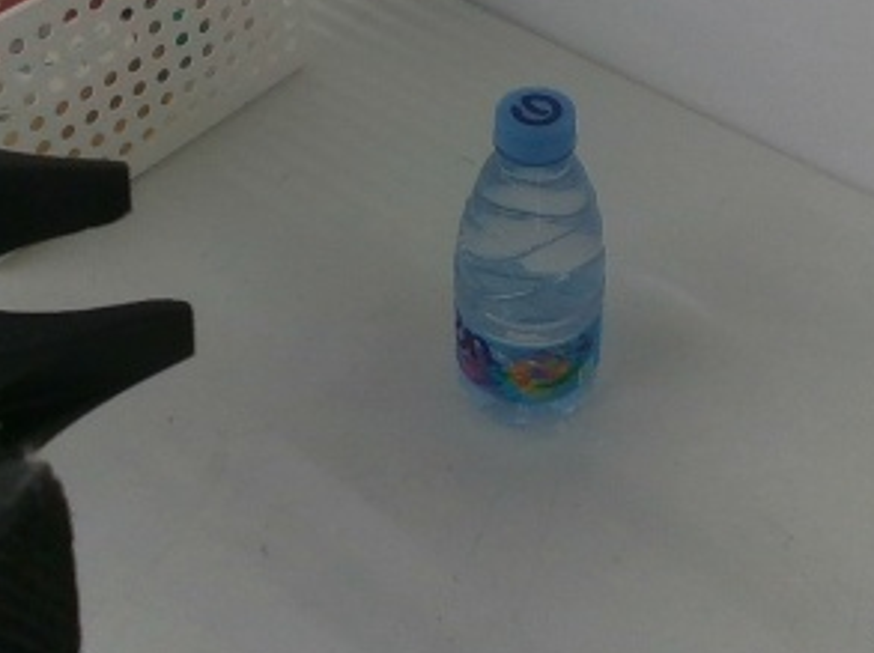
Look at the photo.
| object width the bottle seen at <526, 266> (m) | 0.06 |
